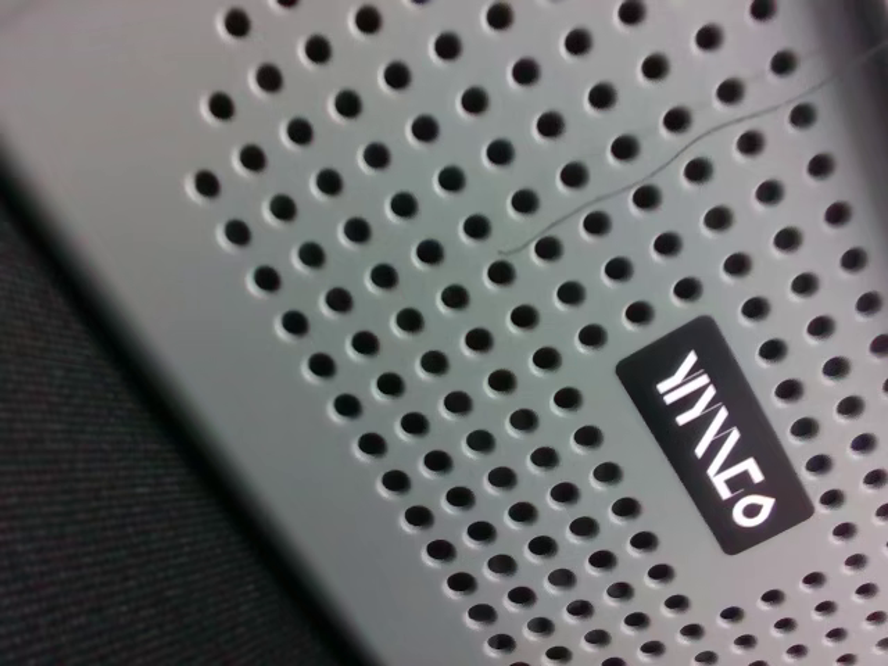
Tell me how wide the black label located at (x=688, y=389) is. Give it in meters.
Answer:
0.020
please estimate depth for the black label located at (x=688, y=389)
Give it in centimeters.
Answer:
16.6
